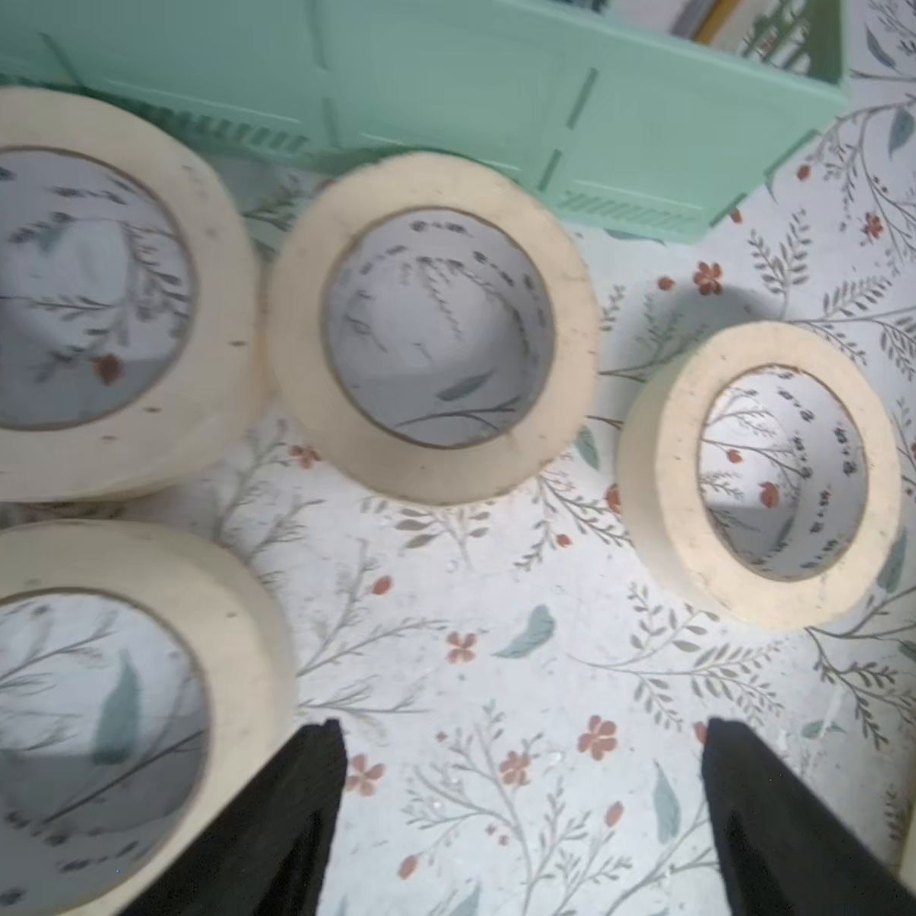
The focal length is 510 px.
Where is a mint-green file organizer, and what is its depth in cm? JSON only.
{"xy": [637, 125], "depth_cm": 17.4}
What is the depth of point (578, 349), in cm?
18.7
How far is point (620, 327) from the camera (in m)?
0.23
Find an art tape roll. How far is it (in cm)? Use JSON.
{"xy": [433, 313], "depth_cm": 21.2}
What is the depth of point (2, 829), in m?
0.16
